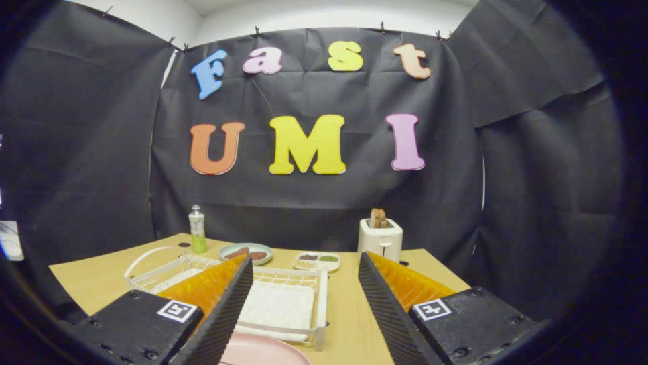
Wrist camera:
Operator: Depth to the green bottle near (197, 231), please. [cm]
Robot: About 67.8 centimetres.
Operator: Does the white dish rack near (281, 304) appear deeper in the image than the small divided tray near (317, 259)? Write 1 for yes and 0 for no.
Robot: 0
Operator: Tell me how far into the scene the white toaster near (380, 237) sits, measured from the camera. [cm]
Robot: About 59.7 centimetres.
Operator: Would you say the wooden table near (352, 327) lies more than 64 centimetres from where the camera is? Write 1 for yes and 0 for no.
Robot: 0
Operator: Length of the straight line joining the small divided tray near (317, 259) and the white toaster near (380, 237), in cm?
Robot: About 24.9 centimetres.
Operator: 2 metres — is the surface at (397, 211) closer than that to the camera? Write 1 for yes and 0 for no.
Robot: 1
